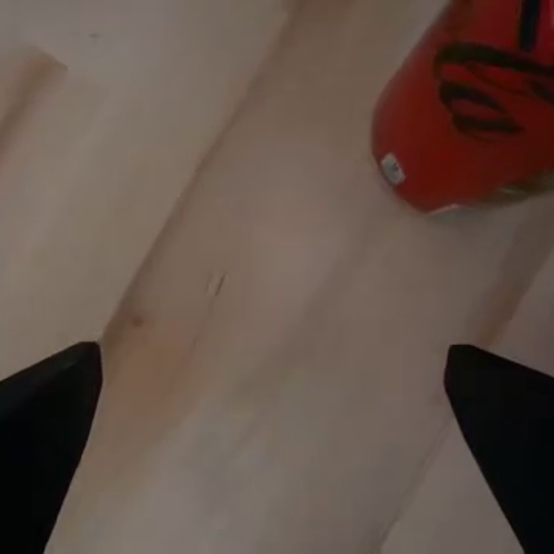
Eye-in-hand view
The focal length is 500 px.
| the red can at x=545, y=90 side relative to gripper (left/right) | right |
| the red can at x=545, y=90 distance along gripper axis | 1.3 centimetres |
